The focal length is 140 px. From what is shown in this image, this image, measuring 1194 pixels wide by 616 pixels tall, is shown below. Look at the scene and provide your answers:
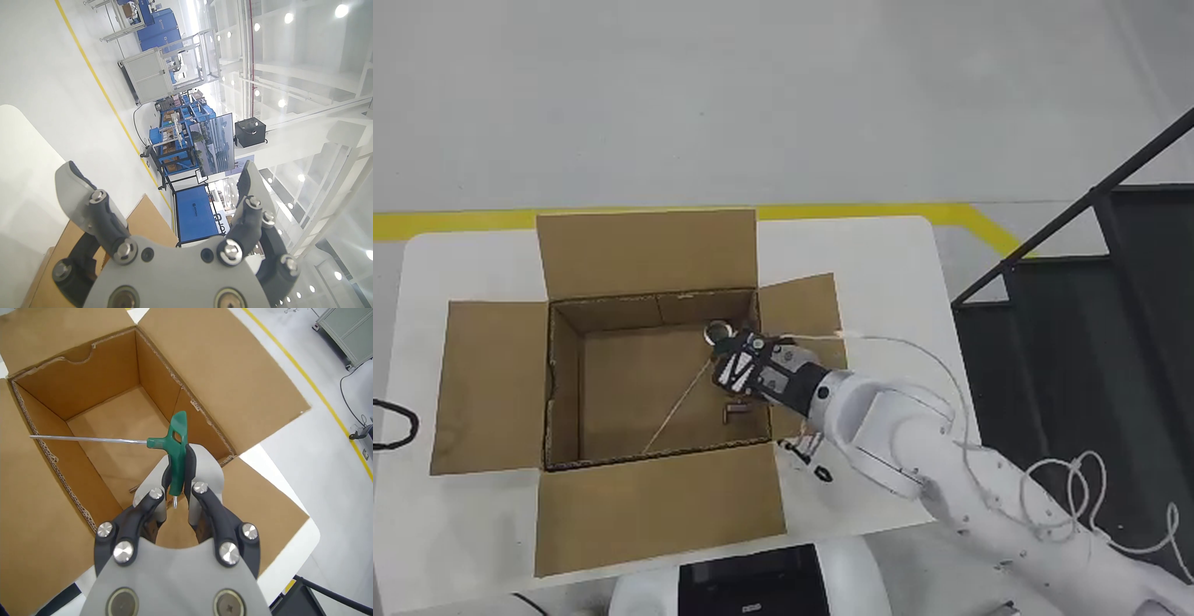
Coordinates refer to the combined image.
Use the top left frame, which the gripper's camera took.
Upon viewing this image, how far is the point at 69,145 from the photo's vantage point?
1166mm

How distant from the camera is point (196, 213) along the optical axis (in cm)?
353.4

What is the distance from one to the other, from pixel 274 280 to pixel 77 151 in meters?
1.520

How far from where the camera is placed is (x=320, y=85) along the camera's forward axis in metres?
3.365

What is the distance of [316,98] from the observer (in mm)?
3546

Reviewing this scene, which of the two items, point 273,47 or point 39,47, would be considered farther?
point 273,47

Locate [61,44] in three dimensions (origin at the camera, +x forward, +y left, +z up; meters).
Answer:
(1.321, 1.212, 1.160)

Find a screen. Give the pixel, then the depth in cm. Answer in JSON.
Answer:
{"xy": [212, 146], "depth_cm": 279.5}

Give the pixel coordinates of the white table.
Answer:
(18, 151)

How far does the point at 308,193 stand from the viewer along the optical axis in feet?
13.859

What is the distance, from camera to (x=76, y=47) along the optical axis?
1.570 meters

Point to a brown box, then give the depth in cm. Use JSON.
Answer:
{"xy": [145, 218], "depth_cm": 35.5}

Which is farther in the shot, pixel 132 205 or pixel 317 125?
pixel 317 125

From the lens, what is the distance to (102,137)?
165.4cm

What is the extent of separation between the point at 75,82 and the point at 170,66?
2.390 metres

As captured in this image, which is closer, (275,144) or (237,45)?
(275,144)

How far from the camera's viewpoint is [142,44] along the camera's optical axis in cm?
498.2

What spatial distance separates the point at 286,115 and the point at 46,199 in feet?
18.501

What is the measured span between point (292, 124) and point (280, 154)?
3.157 feet

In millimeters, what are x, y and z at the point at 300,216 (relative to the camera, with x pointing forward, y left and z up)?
(4606, -4253, -2090)
